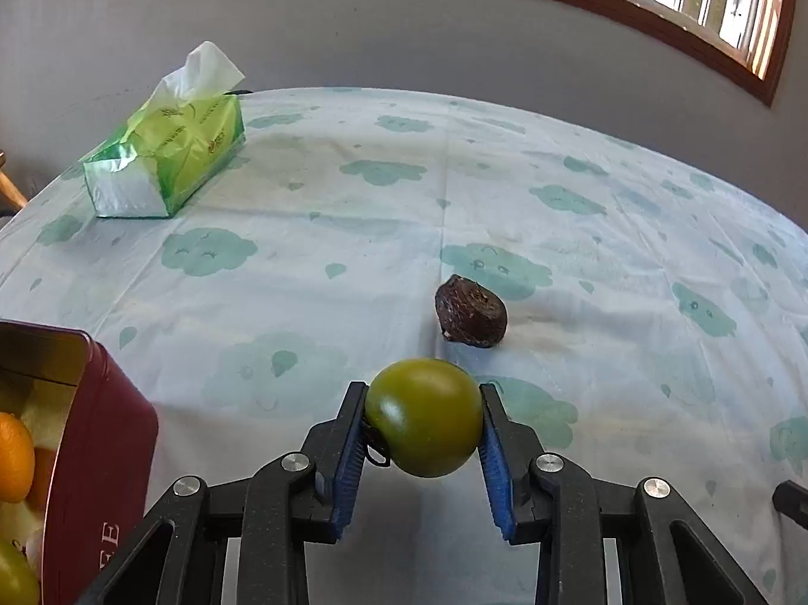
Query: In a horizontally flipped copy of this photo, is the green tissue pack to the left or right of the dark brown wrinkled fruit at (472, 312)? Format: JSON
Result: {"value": "right"}
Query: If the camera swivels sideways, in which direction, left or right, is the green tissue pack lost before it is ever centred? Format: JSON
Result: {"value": "right"}
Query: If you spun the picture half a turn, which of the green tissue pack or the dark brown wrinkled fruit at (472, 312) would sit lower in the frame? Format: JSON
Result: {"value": "the green tissue pack"}
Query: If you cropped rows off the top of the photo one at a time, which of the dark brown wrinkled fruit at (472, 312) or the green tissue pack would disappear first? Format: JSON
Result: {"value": "the green tissue pack"}
